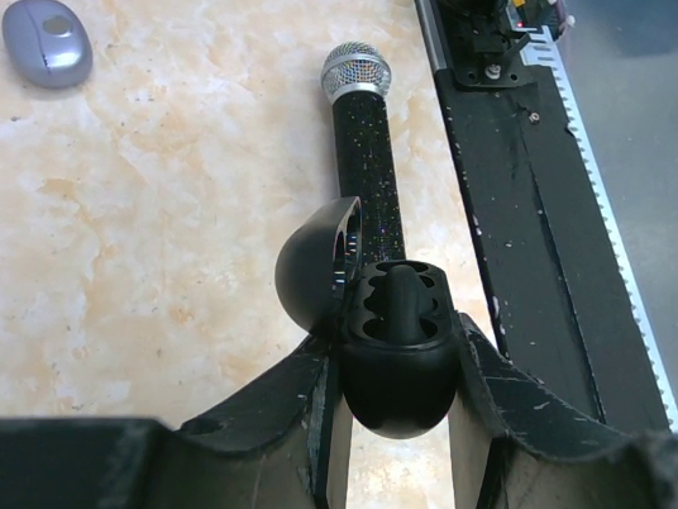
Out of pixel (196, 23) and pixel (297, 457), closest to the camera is pixel (297, 457).
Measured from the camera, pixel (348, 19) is 46.4cm away.
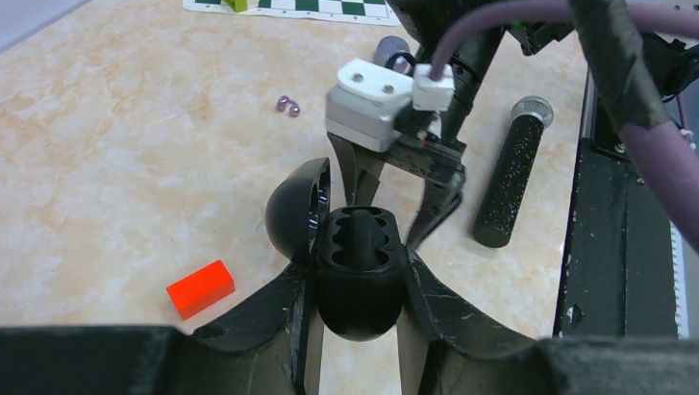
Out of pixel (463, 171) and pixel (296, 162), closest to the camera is pixel (463, 171).
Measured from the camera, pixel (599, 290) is 42.3cm away.
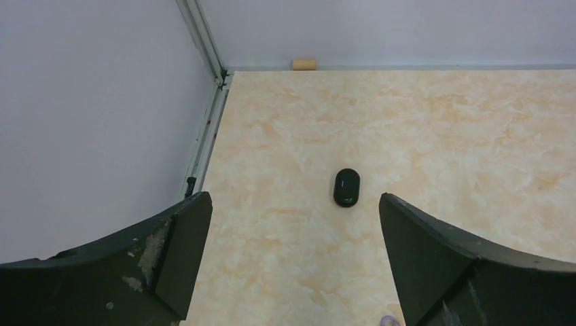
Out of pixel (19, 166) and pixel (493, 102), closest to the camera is pixel (19, 166).
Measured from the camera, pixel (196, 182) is 54.0cm away.
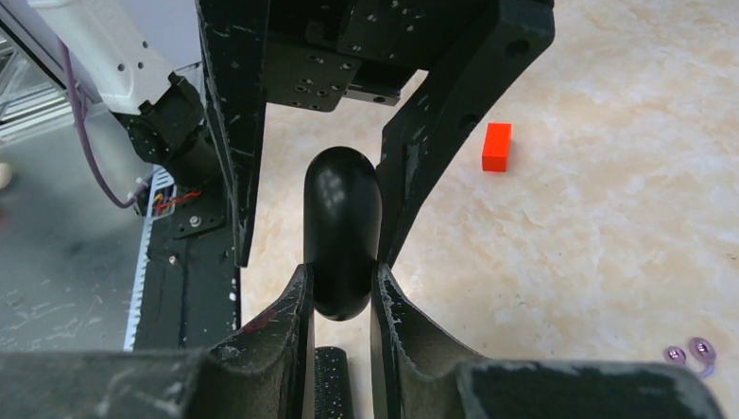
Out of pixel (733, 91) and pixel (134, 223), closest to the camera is pixel (733, 91).
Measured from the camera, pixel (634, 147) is 42.9cm away.
